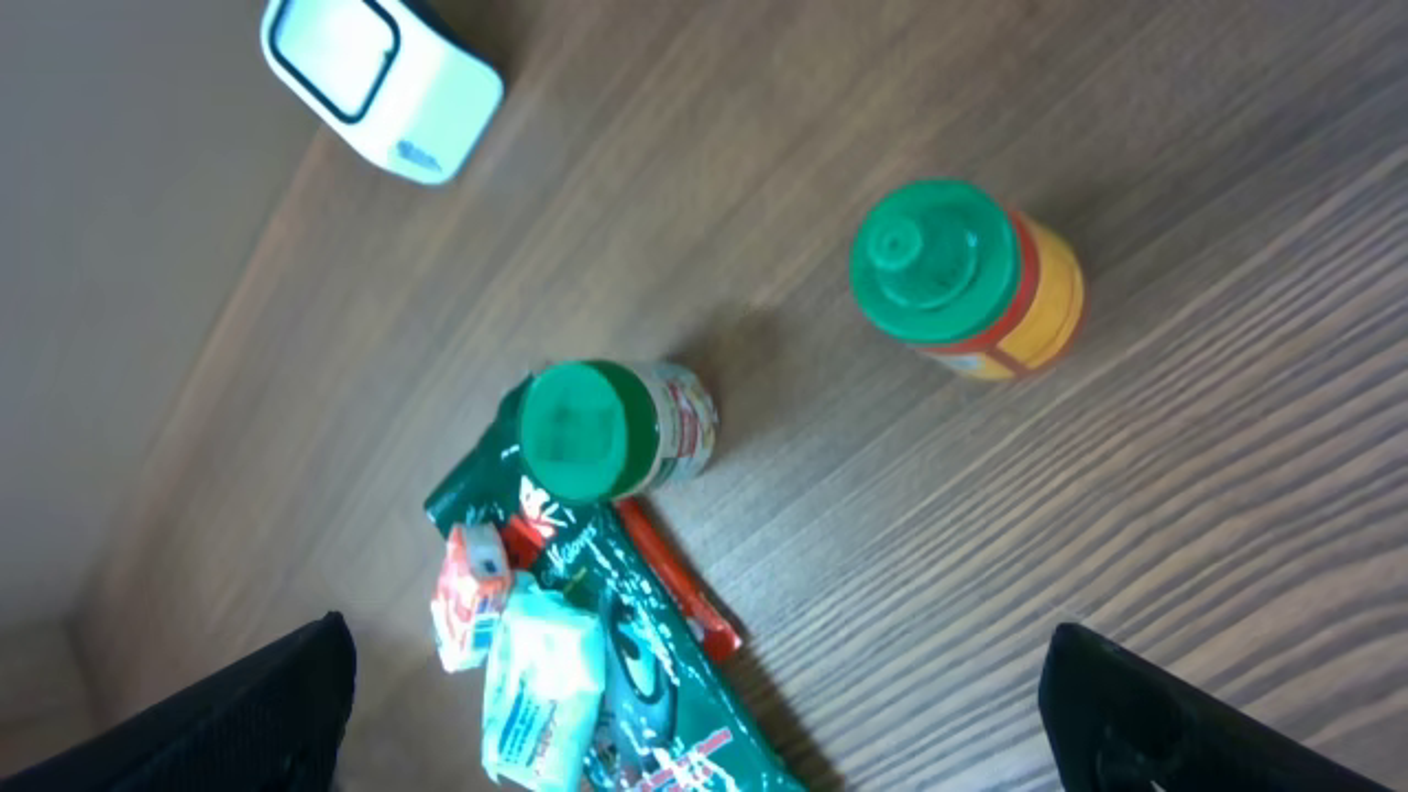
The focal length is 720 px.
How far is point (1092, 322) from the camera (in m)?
0.289
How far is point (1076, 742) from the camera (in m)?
0.086
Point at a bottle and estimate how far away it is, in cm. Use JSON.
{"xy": [964, 276], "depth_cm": 18.6}
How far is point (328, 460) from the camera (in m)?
0.565
